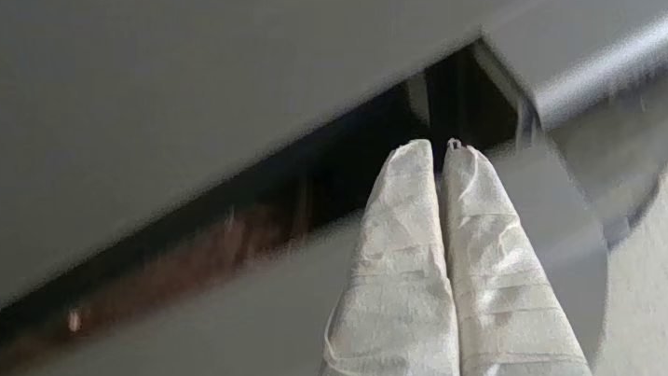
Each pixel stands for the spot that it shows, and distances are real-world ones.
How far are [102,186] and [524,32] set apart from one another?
126 millimetres

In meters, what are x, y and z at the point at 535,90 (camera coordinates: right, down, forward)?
(0.053, -0.026, 0.156)

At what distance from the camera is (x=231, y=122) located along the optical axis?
0.174 metres

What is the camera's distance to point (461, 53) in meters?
0.170

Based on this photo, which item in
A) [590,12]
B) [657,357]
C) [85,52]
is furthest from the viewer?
[657,357]

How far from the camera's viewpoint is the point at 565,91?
0.154 meters

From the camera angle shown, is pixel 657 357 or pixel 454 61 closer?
pixel 454 61

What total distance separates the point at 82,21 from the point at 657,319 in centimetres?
38.6

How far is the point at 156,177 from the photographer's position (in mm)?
173

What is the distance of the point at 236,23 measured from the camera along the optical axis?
0.618ft

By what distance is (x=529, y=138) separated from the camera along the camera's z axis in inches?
6.31

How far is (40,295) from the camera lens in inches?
6.80

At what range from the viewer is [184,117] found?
179 millimetres

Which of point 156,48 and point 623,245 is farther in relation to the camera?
point 623,245

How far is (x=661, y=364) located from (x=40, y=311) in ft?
1.233

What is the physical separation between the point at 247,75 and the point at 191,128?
2.3 cm

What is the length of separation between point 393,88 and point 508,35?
3.5 cm

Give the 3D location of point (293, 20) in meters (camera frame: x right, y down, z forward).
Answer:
(-0.012, -0.051, 0.184)

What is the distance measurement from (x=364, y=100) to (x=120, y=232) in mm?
76

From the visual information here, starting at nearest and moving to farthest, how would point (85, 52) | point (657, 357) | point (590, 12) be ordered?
point (590, 12), point (85, 52), point (657, 357)

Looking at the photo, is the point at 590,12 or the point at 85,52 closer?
the point at 590,12

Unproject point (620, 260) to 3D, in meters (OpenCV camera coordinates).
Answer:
(0.205, 0.052, 0.412)

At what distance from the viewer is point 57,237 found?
0.566 feet
